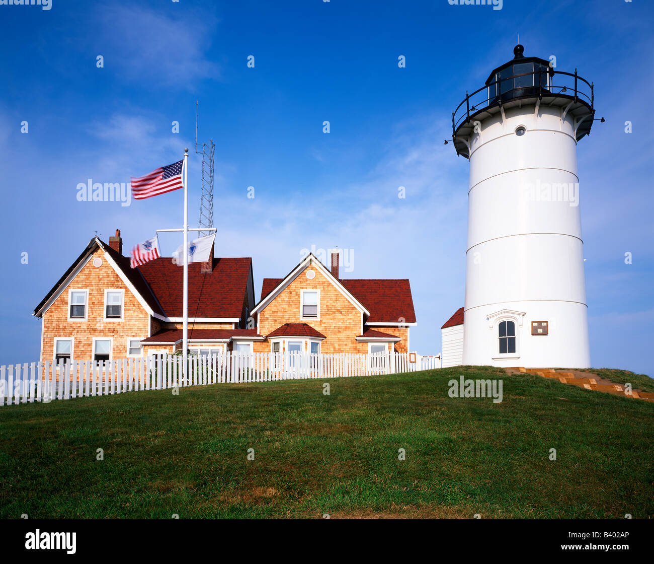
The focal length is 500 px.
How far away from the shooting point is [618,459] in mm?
8453

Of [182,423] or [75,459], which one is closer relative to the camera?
[75,459]

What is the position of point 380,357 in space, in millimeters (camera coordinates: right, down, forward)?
(2718, 3841, 25547)

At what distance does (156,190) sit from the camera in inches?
864

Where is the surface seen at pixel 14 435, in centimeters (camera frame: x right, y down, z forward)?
(-624, 306, 1005)

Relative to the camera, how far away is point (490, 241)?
832 inches

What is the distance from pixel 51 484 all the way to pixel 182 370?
12787 mm

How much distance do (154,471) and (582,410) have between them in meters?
10.2

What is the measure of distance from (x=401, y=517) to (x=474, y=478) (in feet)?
6.04

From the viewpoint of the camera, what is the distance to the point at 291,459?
8273 millimetres

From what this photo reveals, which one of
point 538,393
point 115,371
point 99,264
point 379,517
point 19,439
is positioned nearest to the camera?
point 379,517

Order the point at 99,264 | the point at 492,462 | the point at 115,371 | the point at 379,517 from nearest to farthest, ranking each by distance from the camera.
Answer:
1. the point at 379,517
2. the point at 492,462
3. the point at 115,371
4. the point at 99,264

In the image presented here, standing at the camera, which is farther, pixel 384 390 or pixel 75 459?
pixel 384 390

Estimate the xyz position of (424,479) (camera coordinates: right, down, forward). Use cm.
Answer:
(144, 292, 747)

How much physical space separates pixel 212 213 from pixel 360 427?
2924 centimetres

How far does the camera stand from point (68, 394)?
16.9 metres

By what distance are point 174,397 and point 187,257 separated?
29.4 ft

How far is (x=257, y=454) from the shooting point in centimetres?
850

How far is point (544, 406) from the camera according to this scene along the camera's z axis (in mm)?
12945

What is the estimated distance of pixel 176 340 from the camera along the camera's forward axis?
27766mm

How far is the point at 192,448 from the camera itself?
8898mm

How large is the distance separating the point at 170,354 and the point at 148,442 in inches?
685

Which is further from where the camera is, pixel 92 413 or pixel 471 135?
pixel 471 135
